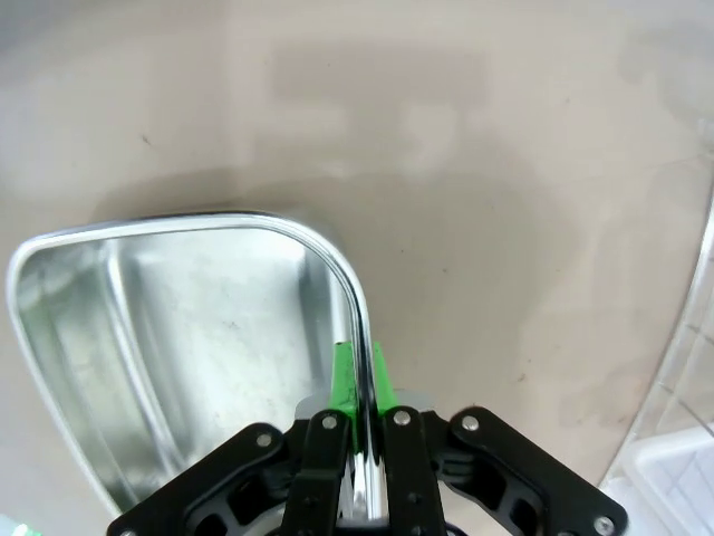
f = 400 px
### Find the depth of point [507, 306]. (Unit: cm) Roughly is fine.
16 cm

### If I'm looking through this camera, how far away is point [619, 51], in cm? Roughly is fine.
12 cm

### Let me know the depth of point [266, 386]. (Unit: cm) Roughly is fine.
18 cm

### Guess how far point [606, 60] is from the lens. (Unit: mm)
125 mm

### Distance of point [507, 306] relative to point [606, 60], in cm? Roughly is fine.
11 cm

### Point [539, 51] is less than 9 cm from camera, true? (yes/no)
No

